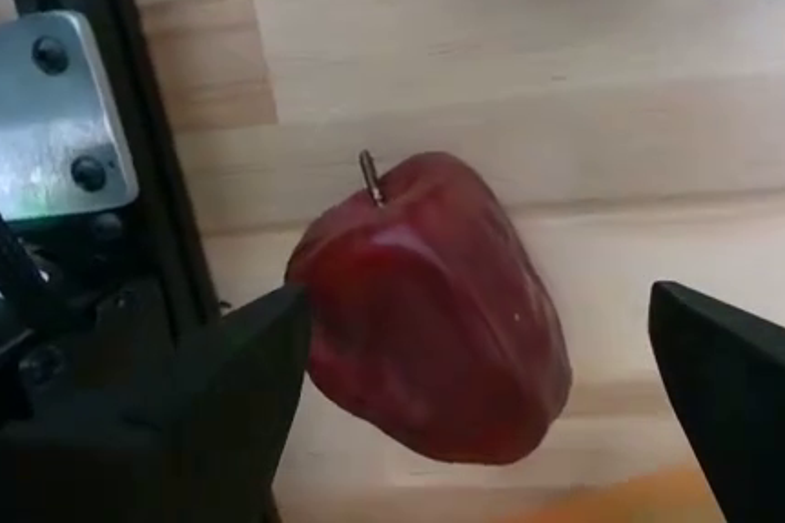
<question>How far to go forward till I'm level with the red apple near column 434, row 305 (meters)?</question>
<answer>0.018</answer>
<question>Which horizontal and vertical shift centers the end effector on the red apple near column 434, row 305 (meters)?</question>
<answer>left by 0.009, then down by 0.011</answer>
